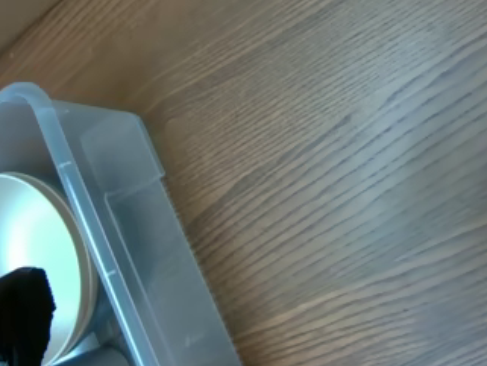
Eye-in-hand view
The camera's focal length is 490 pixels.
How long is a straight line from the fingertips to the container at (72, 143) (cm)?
Around 29.1 centimeters.
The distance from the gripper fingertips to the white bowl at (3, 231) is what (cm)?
Around 43.5 centimeters.
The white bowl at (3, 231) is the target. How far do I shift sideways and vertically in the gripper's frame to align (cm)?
25.1 centimeters to the left, 20.9 centimeters down.
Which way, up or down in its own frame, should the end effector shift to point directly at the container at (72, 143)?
Down.
